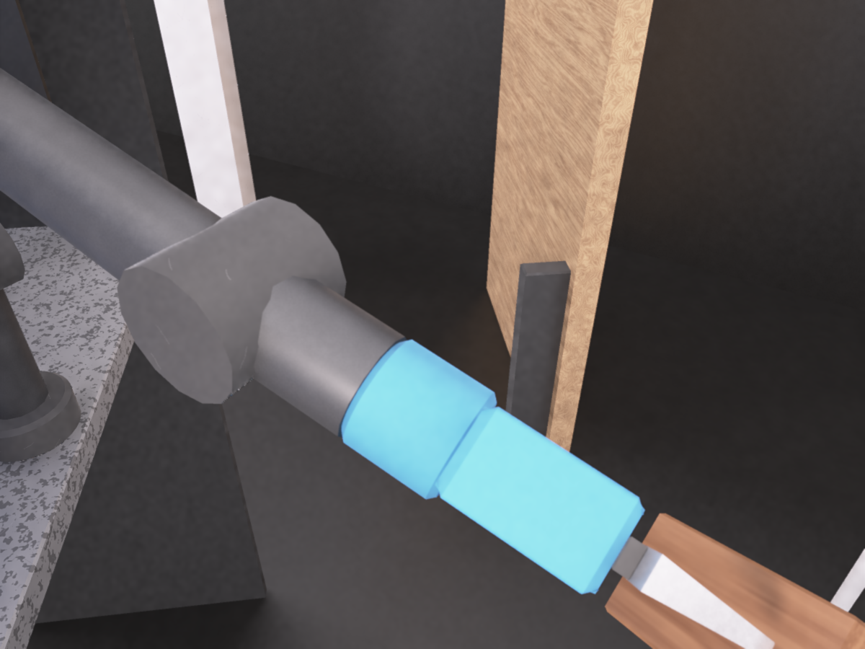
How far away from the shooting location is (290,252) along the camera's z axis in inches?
10.76

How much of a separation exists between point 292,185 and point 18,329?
8.331 feet

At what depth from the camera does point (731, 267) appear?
2.404 metres

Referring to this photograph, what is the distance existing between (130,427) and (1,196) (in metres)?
0.414

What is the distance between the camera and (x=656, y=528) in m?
0.274

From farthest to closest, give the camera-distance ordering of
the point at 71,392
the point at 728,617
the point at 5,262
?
the point at 71,392
the point at 5,262
the point at 728,617

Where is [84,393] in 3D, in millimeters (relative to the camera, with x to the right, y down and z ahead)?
(-319, 63, 629)

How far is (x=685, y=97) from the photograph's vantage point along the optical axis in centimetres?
218.1

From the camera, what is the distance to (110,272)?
0.292 m

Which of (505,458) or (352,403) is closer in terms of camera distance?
(505,458)

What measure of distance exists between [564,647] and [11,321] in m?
1.189

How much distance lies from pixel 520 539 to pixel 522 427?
0.032 m

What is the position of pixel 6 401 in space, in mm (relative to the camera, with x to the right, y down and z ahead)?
(-337, 61, 543)

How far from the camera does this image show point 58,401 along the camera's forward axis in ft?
1.869

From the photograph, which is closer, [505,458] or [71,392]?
[505,458]

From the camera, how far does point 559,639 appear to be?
4.452ft

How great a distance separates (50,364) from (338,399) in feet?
1.731

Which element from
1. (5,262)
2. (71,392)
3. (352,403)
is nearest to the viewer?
(352,403)

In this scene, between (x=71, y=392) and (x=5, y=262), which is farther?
(x=71, y=392)

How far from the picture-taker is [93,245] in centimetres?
28.6

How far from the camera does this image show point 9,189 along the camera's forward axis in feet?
1.004

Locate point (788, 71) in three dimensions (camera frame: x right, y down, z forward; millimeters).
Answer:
(1043, -740, 2007)

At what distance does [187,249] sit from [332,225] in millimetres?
2488
